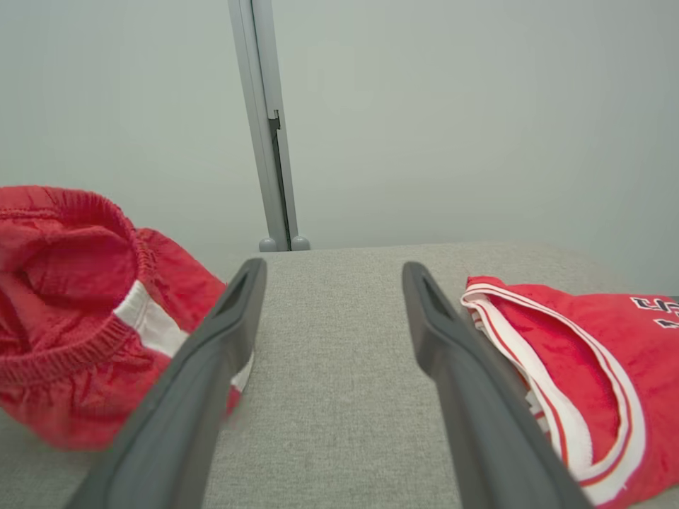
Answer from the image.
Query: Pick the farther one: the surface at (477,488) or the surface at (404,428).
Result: The surface at (404,428)
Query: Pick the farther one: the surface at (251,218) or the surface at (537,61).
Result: The surface at (251,218)
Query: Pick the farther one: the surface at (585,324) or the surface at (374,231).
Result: The surface at (374,231)
